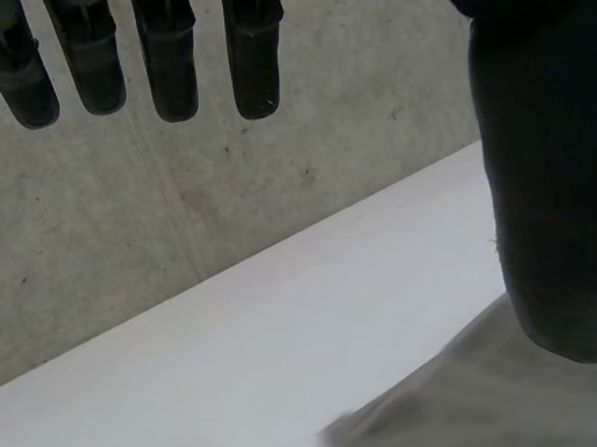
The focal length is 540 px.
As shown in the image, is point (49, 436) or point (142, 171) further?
point (142, 171)

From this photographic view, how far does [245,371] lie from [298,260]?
26.4cm

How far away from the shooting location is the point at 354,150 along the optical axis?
868mm

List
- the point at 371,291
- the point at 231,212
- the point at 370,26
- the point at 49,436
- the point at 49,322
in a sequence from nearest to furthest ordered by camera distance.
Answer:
1. the point at 49,436
2. the point at 371,291
3. the point at 49,322
4. the point at 231,212
5. the point at 370,26

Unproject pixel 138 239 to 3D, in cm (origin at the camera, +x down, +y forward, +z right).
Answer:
(2.1, 67.5, -20.6)

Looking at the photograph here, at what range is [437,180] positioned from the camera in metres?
0.826

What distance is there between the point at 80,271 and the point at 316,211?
14.12 inches

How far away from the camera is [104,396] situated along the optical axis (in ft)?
1.521

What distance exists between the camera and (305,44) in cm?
81.5

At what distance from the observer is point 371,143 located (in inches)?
34.92

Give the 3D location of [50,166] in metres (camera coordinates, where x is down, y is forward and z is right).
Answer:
(-0.068, 0.617, -0.292)

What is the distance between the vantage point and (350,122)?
33.93 inches

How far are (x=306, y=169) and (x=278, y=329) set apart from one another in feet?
1.238

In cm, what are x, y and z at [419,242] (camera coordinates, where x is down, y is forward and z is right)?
(2.1, 58.4, 12.9)

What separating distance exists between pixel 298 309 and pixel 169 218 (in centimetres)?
26.3

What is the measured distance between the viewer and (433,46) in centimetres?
96.0

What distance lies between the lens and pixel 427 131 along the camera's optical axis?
95.6cm

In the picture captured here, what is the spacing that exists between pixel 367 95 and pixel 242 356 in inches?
21.95

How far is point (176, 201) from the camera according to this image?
70.4 cm

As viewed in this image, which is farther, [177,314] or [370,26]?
[370,26]

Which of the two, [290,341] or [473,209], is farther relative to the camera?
[473,209]

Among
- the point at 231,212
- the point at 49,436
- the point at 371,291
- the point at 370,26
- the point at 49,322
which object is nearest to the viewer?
the point at 49,436

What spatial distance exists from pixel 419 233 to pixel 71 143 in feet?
1.386
